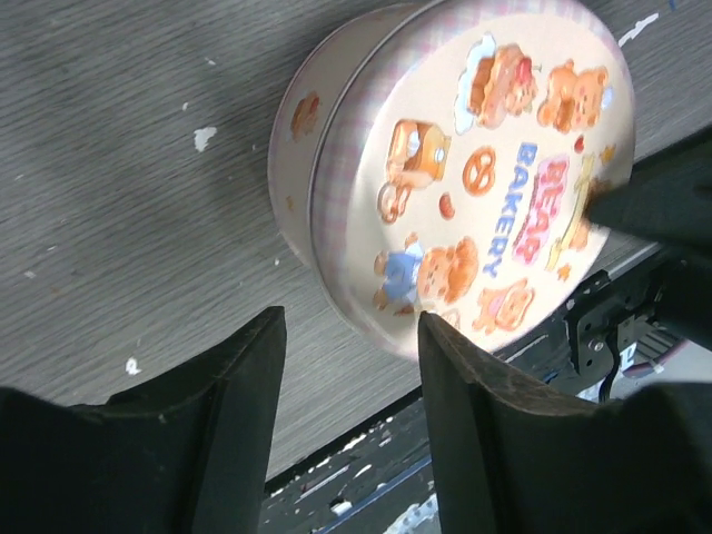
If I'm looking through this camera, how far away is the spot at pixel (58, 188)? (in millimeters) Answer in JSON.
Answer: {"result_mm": 155}
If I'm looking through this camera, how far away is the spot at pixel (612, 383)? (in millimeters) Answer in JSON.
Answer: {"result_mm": 376}
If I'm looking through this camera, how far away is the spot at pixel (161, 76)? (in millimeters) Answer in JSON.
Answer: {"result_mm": 154}
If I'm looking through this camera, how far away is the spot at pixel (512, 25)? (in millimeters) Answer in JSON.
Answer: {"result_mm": 125}
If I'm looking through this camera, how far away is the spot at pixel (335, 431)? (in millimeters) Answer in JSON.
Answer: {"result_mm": 267}
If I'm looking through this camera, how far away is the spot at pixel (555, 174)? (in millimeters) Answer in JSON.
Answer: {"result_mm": 156}
